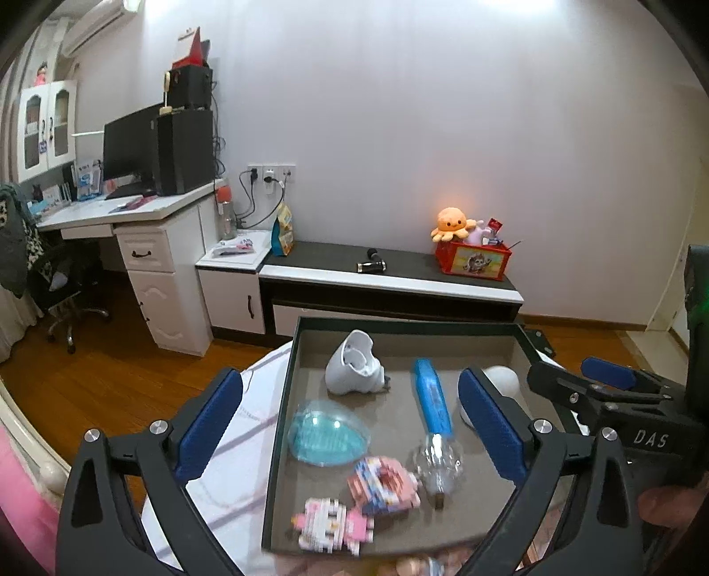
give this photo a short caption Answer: gripper over a box of small items
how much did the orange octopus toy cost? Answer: can't tell from a photo
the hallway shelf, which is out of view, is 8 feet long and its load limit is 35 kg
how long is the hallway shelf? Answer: the hallway shelf is 8 feet long.
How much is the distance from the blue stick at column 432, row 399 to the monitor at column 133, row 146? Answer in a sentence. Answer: The vector from the blue stick at column 432, row 399 to the monitor at column 133, row 146 has a length of 166 cm.
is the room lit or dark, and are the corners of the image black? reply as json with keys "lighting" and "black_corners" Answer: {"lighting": "lit", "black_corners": true}
